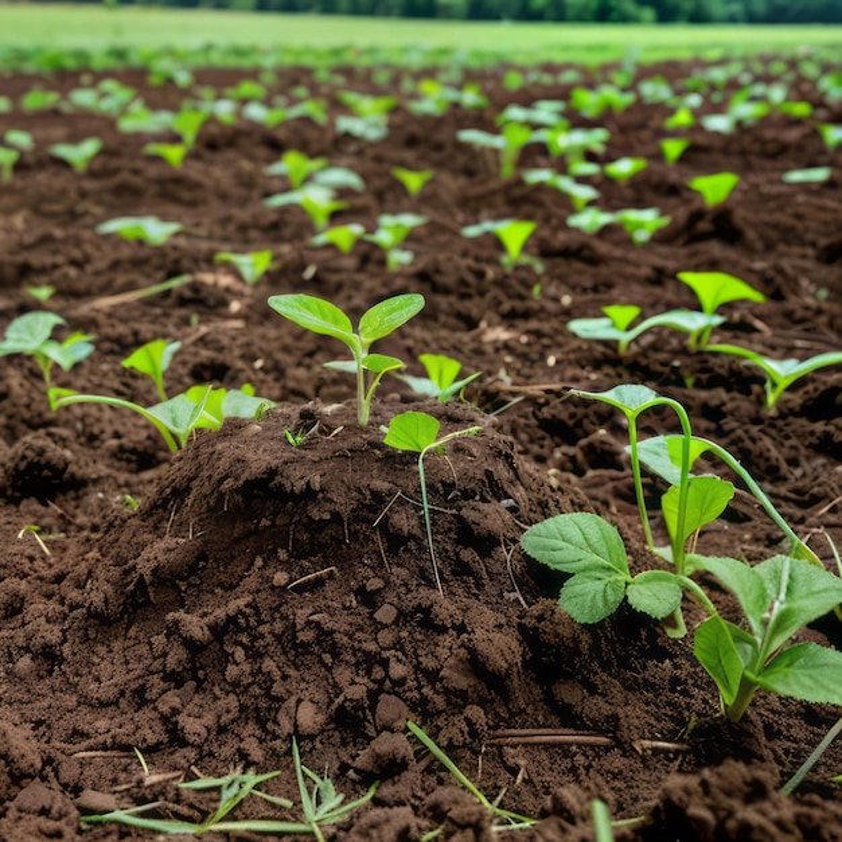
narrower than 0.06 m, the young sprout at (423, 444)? yes
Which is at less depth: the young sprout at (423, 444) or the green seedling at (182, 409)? the young sprout
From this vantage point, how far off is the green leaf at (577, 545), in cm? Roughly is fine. approximately 56 cm
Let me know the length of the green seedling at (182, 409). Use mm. approximately 117 mm
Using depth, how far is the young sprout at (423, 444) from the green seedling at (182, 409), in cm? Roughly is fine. approximately 16 cm
